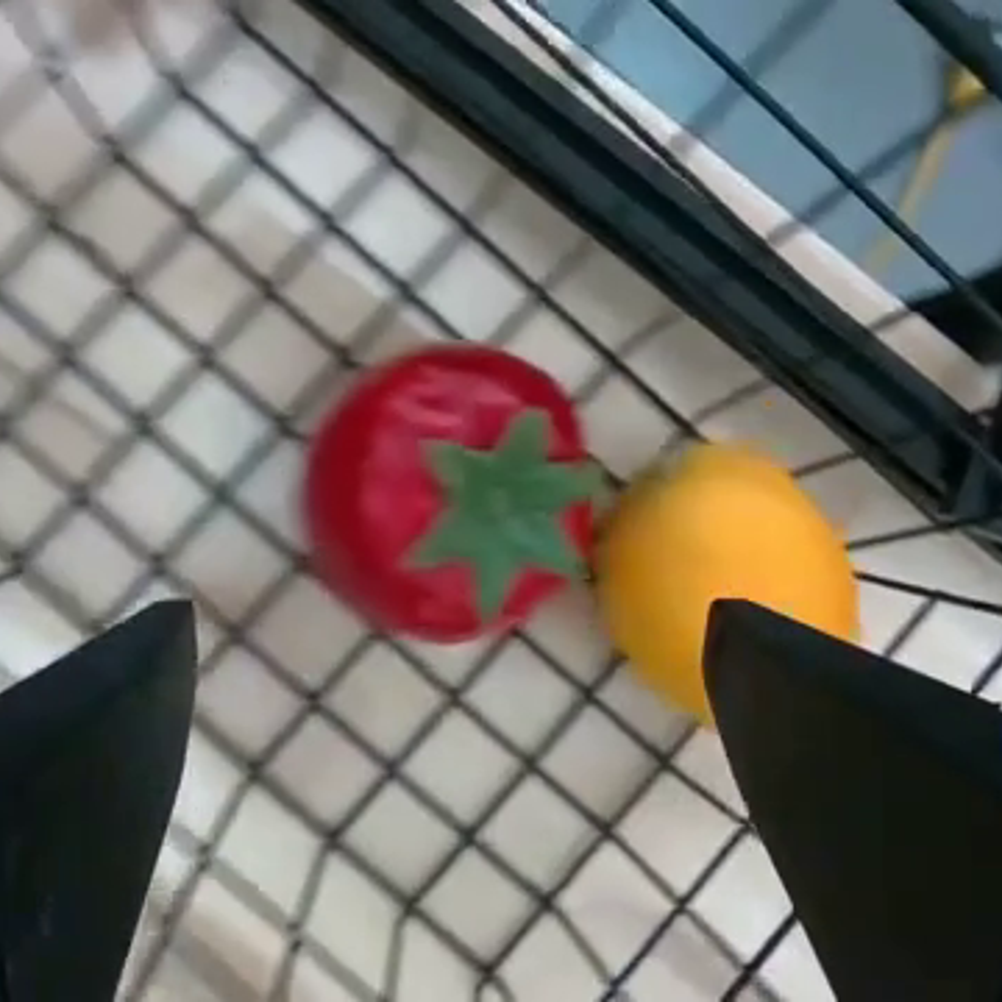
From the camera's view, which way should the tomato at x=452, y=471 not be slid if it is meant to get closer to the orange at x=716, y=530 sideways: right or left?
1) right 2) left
2) left
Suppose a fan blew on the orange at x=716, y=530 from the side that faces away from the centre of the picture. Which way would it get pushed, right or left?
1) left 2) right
1) left
